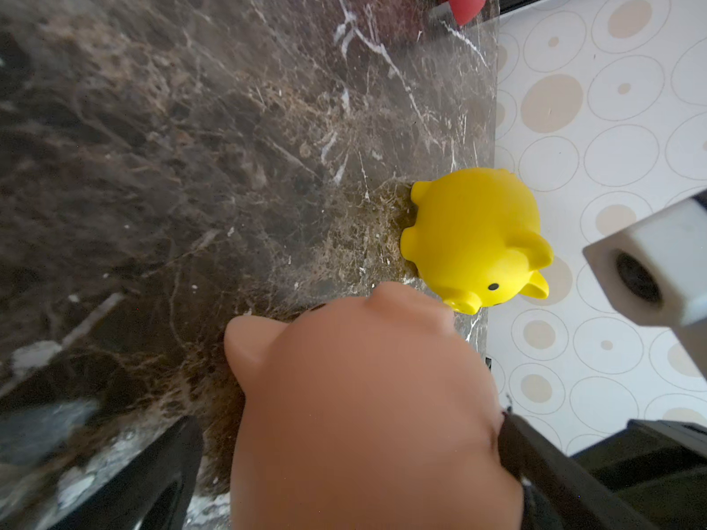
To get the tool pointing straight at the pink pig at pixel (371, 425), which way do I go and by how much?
Translate 6mm right and 16mm up.
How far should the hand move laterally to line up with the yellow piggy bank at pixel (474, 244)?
Close to 94mm right.
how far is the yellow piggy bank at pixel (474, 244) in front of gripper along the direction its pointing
I'd say 142mm.
